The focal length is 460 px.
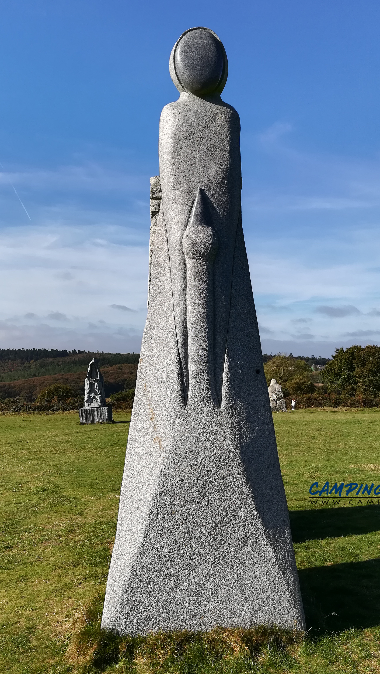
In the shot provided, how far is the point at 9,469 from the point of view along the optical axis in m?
9.44

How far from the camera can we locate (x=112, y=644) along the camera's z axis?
2973 millimetres

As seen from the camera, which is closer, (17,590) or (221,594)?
(221,594)

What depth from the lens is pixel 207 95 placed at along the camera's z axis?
3518mm

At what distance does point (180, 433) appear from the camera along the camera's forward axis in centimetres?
320

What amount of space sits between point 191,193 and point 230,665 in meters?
3.13

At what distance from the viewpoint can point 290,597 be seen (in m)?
3.09

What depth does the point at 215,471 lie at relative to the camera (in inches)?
125

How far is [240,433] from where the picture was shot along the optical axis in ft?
10.6

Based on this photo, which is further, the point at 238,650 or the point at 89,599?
the point at 89,599

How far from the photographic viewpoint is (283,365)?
1525 inches

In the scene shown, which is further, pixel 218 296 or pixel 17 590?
pixel 17 590

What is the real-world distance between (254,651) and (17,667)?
157 cm

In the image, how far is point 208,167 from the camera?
337cm

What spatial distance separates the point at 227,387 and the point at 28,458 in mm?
8707

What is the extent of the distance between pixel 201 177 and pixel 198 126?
386mm

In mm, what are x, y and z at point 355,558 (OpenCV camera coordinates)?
(1703, 2281, 4706)

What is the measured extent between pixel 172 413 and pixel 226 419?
0.38 metres

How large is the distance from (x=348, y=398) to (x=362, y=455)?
39.8ft

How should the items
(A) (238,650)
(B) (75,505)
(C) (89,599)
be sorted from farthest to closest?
(B) (75,505) > (C) (89,599) > (A) (238,650)

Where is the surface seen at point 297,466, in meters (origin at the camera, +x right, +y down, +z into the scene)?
(2.18, 2.61, 9.21)

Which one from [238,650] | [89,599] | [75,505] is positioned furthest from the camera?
[75,505]

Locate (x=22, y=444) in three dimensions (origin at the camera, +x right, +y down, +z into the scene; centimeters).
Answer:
(-452, 289, 1235)
